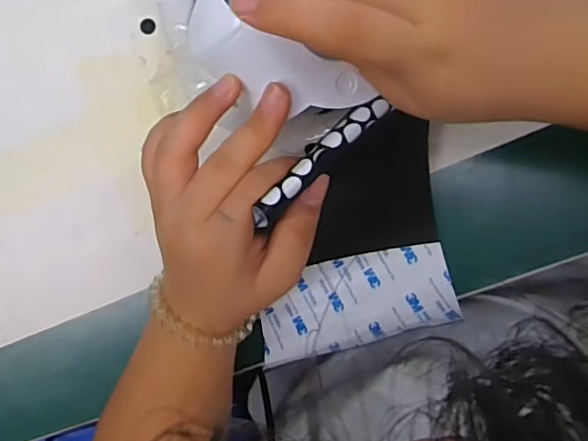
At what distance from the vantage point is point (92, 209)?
36.8 centimetres

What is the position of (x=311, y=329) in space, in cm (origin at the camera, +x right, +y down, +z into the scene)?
(1.1, 6.9, 34.1)

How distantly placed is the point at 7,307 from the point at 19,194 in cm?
8.0

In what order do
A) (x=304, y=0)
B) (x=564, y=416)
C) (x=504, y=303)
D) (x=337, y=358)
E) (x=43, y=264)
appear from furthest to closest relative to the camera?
(x=337, y=358) → (x=43, y=264) → (x=504, y=303) → (x=564, y=416) → (x=304, y=0)

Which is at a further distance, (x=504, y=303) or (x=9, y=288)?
(x=9, y=288)

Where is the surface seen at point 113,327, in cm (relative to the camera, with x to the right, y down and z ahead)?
(-12.2, 7.3, 36.3)

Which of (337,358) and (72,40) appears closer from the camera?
(72,40)

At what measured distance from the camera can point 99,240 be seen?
368 mm

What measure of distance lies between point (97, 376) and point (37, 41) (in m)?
0.236

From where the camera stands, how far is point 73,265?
0.371 meters

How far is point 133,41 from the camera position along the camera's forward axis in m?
0.356

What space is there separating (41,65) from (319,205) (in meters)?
0.243

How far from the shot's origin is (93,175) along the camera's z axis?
0.367 meters

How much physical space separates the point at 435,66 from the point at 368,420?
207 mm

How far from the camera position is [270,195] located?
0.227 metres

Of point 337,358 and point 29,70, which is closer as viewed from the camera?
point 29,70

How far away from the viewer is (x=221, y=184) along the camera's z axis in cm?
23.6

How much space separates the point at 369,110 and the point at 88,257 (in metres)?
0.228

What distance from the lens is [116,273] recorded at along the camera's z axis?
0.366 m

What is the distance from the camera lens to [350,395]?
0.333 meters

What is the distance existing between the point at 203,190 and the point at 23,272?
0.690ft

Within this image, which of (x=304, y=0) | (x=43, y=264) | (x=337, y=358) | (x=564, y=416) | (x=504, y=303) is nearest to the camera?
(x=304, y=0)

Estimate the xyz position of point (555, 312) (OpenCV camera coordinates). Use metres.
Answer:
(0.150, 0.053, 0.309)
